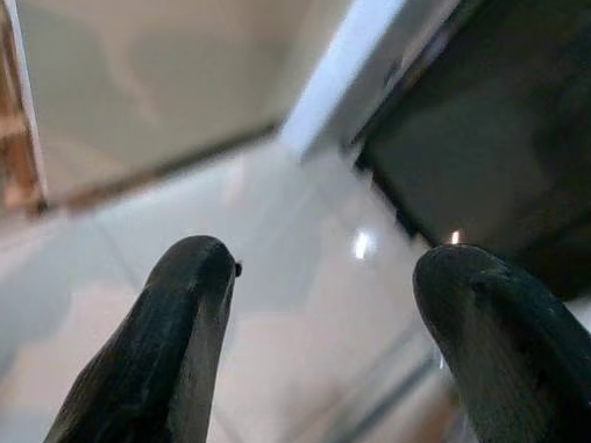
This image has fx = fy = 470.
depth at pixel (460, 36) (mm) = 909
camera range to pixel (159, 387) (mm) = 59
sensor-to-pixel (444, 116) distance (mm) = 1012
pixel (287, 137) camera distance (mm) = 1113
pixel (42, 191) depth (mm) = 834
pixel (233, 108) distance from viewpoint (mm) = 892
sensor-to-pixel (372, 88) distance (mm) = 949
